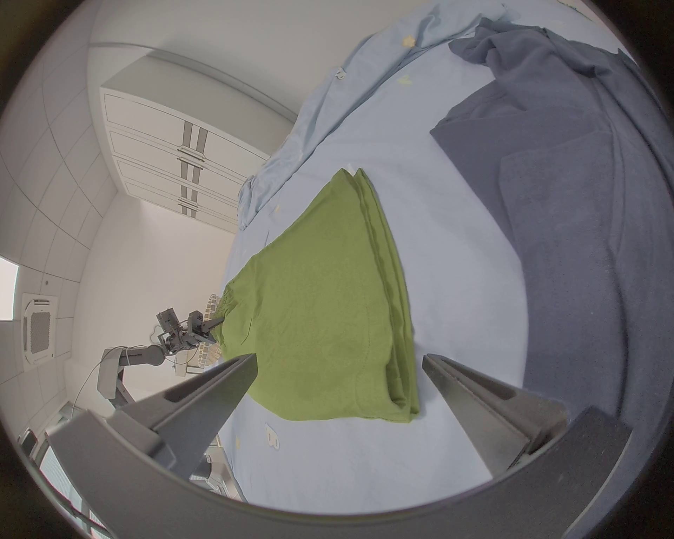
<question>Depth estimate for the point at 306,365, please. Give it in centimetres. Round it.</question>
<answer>Approx. 17cm.</answer>
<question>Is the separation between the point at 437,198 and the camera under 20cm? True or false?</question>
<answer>True.</answer>
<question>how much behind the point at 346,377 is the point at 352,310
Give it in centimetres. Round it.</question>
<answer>Approx. 3cm.</answer>
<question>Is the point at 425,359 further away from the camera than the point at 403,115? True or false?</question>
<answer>False.</answer>
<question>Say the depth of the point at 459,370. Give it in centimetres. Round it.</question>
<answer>Approx. 7cm.</answer>
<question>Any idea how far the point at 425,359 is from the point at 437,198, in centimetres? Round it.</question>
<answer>Approx. 12cm.</answer>
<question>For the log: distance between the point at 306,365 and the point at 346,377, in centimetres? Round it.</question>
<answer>Approx. 6cm.</answer>
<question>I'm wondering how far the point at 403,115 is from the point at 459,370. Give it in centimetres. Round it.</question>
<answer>Approx. 29cm.</answer>
